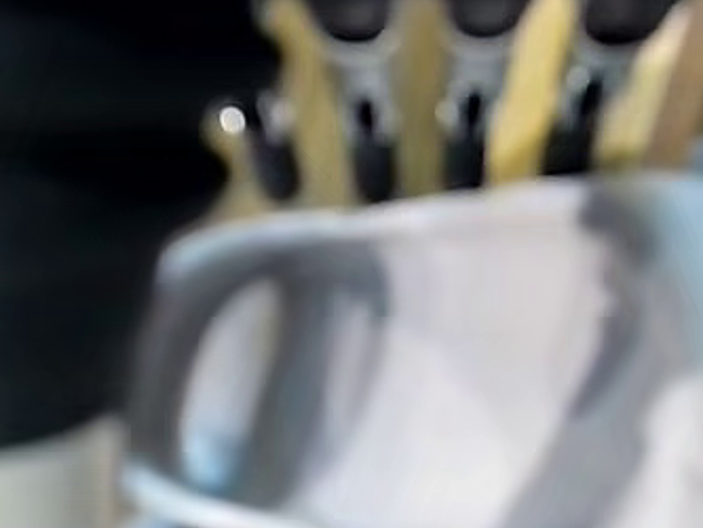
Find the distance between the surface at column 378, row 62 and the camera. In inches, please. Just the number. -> 4.8
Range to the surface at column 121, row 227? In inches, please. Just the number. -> 3.0
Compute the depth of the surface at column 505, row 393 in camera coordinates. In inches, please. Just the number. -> 5.7
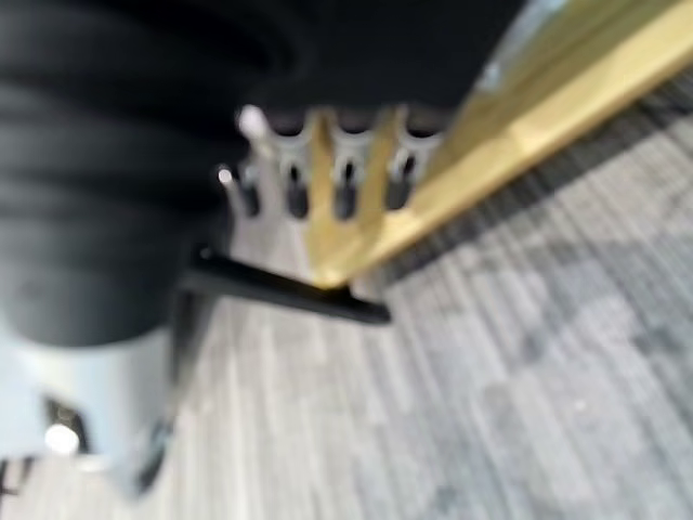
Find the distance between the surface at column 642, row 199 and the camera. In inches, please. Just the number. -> 11.7
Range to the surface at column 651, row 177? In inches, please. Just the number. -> 11.6
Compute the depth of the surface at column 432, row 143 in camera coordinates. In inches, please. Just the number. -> 4.8
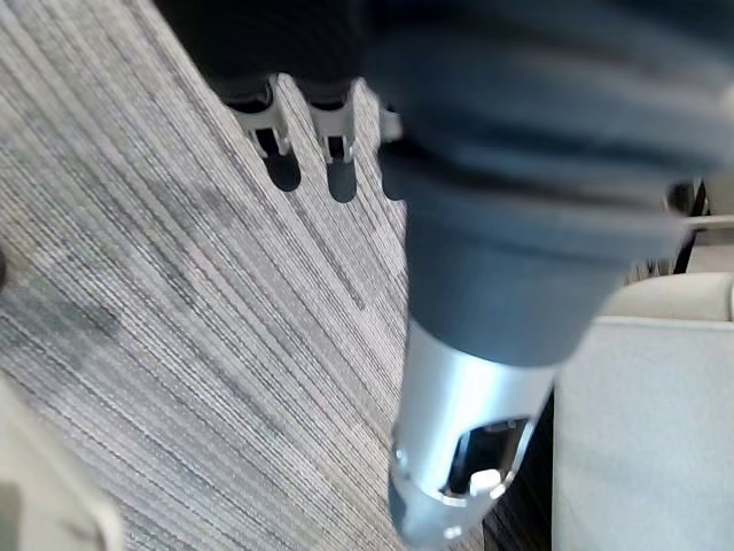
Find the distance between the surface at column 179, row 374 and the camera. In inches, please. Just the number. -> 14.0
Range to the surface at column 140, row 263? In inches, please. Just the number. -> 12.9
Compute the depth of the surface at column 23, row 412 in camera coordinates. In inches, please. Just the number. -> 2.9
